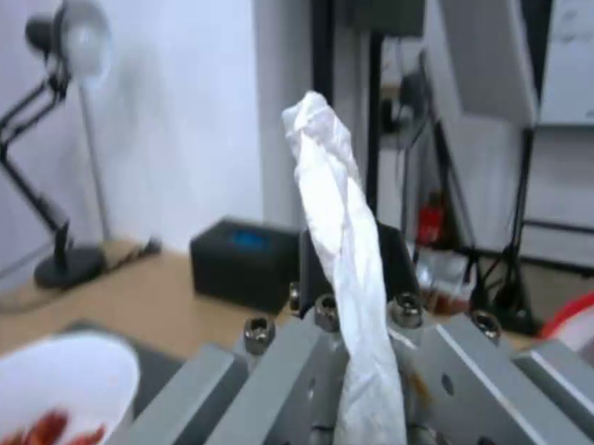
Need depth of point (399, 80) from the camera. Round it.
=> Roughly 261 centimeters from the viewpoint.
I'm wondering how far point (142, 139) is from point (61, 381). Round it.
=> approx 52 centimeters
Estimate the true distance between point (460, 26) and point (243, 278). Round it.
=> Best guess: 140 centimeters.
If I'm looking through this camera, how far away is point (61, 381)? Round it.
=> Estimated at 50 centimeters.
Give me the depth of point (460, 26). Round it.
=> 152 centimeters, roughly.
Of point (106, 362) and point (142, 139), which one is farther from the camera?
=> Farther: point (142, 139)
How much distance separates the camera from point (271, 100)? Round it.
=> Roughly 78 centimeters from the viewpoint.
